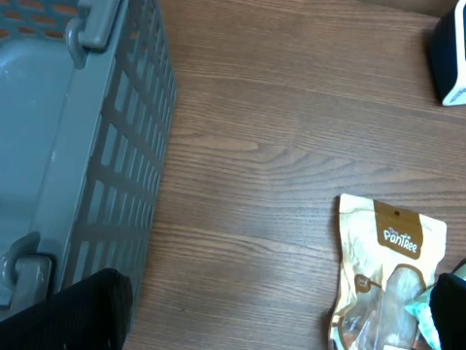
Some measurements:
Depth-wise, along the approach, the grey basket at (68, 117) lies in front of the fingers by 8 centimeters.
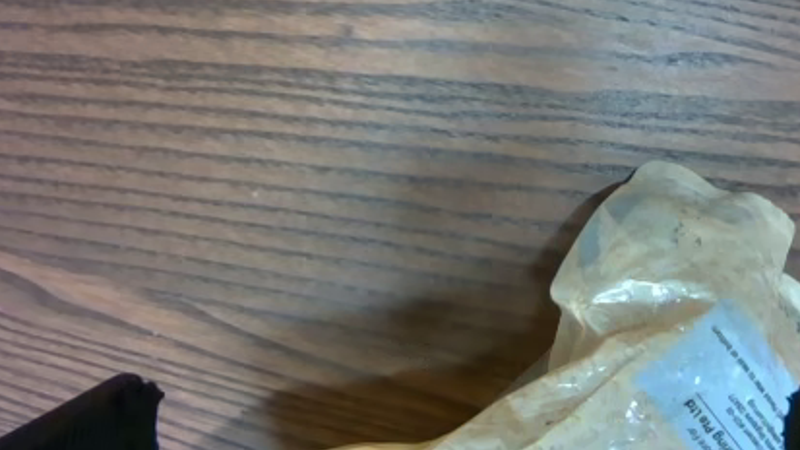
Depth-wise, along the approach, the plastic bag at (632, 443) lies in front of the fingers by 3 centimeters.
